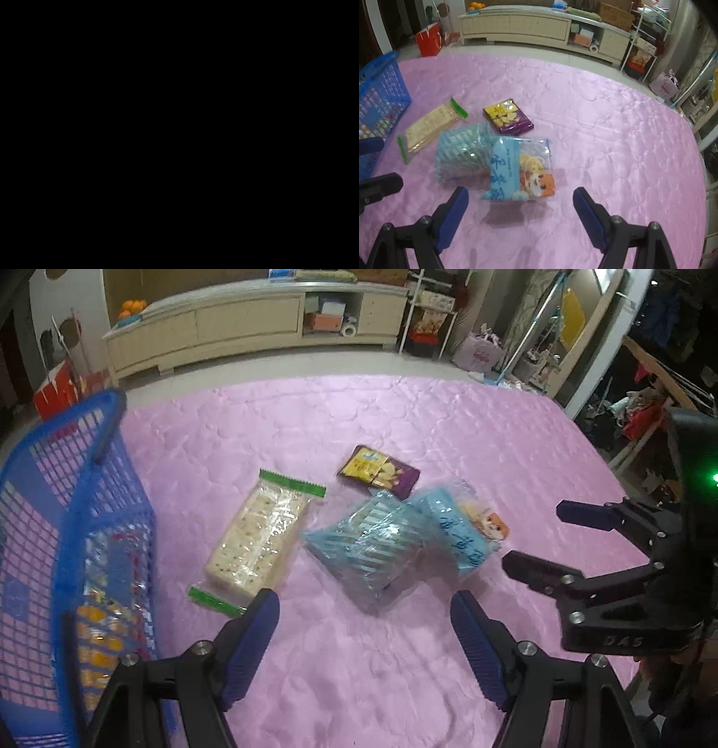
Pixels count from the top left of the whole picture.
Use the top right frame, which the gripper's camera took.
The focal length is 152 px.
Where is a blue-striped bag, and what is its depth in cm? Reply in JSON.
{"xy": [460, 149], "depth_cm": 16.6}
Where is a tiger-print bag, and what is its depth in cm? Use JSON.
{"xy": [525, 170], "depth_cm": 15.5}
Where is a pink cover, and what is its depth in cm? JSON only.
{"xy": [606, 151], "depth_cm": 20.3}
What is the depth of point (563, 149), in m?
0.20
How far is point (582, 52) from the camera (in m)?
1.10
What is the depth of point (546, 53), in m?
1.12
